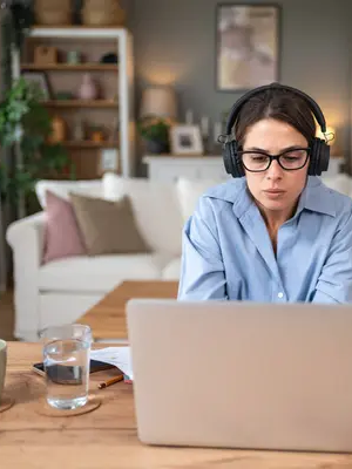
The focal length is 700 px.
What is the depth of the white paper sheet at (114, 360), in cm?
121.7
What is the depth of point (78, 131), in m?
5.965
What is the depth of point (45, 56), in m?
5.762
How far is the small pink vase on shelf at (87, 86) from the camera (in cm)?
587.1
